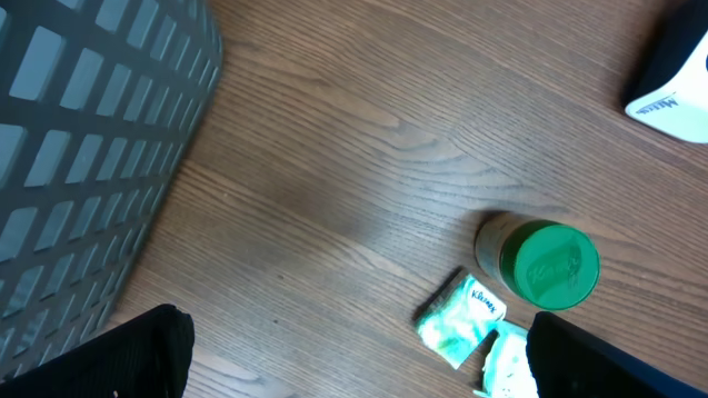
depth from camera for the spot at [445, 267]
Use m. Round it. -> 0.35
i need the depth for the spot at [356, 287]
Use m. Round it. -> 0.35
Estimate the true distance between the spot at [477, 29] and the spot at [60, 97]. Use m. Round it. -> 0.32
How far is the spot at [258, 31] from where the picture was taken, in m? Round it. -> 0.33
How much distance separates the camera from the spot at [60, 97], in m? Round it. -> 0.14
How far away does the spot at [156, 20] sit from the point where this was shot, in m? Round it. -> 0.18
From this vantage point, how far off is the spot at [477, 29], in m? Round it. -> 0.33
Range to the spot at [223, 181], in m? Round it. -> 0.34
